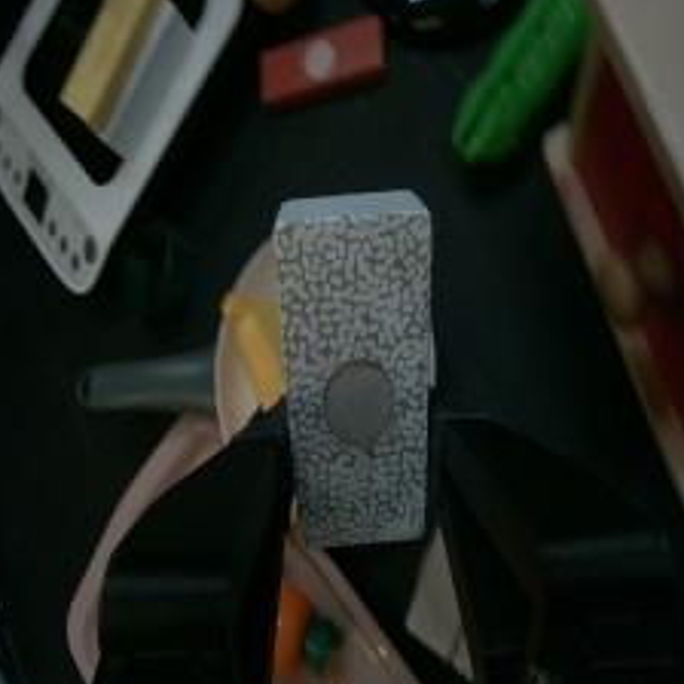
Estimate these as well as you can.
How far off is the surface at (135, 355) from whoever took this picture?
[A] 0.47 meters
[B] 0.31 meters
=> B
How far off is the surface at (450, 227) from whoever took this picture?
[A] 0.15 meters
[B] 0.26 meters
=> B
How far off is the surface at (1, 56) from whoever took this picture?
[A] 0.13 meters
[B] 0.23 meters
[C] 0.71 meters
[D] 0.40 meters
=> D
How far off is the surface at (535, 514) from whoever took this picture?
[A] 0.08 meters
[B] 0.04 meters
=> A
